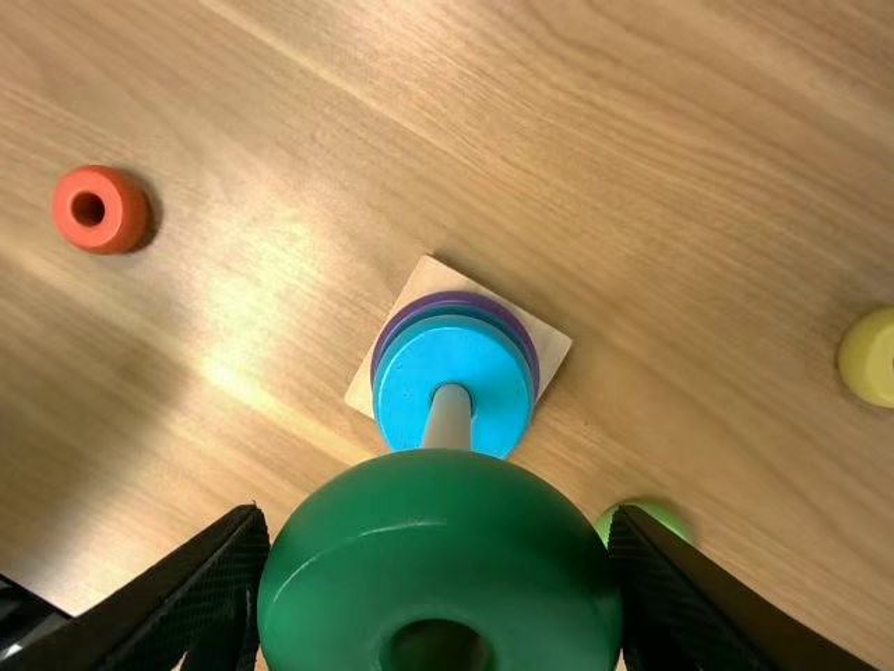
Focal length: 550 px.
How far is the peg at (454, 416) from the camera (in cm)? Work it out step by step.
True span ~ 1.3 cm
Edges: (429, 415), (471, 417)
Apparent span = sqrt((471 - 429)**2 + (417 - 415)**2) = 42 px
Distance = focal length * true span / apparent span = 550 * 1.3 / 42 = 17.0 cm
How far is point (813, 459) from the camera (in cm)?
27.9
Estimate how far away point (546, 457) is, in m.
0.288
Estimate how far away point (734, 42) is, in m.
0.251
